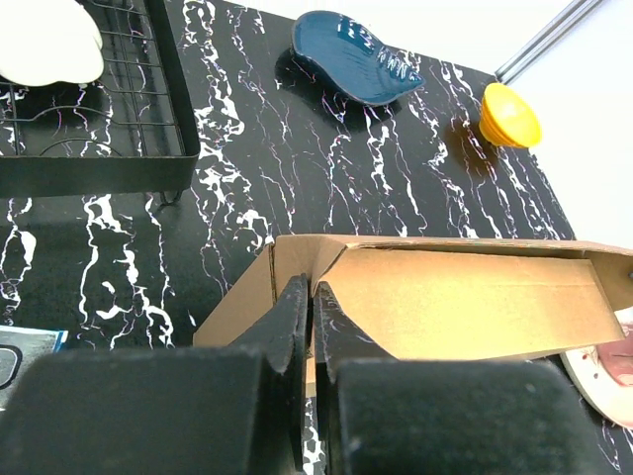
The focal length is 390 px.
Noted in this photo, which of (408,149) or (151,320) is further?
(408,149)

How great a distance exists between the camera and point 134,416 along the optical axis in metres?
0.030

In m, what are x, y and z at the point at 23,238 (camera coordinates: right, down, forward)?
(-0.221, -0.002, 0.286)

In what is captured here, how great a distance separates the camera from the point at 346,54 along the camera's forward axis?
0.547 meters

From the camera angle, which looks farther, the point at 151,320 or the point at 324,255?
the point at 151,320

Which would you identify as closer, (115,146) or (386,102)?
(115,146)

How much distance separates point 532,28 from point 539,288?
72.0cm

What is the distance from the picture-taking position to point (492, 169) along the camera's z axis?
61.9 cm

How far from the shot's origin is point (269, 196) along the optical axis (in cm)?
40.2

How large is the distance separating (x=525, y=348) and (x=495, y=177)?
47.2cm

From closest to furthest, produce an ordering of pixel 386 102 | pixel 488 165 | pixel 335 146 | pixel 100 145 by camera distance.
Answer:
pixel 100 145 → pixel 335 146 → pixel 386 102 → pixel 488 165

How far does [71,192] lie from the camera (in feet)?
0.937

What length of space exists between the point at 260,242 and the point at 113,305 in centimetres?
13.8

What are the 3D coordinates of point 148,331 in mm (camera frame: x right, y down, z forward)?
(-132, 70, 299)

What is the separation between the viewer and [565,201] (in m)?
0.687

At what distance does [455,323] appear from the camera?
0.608 ft

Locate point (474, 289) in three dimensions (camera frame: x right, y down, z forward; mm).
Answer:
(82, 25, 202)

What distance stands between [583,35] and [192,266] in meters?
0.790

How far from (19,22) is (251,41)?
0.847 ft

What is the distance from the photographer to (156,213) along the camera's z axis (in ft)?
1.118

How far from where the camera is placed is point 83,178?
0.897 feet

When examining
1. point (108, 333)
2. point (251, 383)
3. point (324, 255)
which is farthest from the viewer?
point (108, 333)

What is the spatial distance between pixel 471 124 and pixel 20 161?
623 millimetres
